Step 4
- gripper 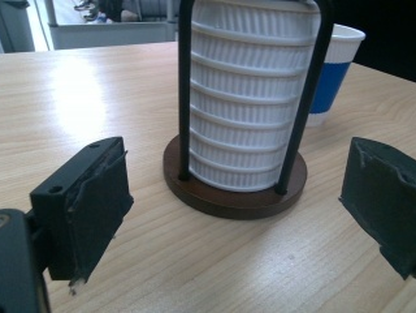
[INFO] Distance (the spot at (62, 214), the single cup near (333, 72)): 25 centimeters
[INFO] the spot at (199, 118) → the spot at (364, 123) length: 23 centimeters
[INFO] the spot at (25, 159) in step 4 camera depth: 21 centimeters
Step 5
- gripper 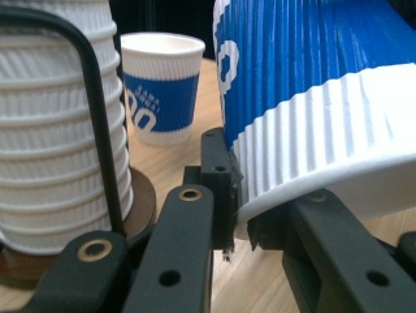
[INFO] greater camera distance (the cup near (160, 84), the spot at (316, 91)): the cup near (160, 84)
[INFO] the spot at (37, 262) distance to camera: 15 centimeters
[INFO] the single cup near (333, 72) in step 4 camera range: 25 centimeters
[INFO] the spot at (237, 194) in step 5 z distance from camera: 9 centimeters
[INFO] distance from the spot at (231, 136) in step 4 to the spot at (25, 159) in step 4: 16 centimeters
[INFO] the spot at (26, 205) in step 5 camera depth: 13 centimeters
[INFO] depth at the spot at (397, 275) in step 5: 5 centimeters
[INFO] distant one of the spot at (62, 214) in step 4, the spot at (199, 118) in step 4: the spot at (199, 118) in step 4
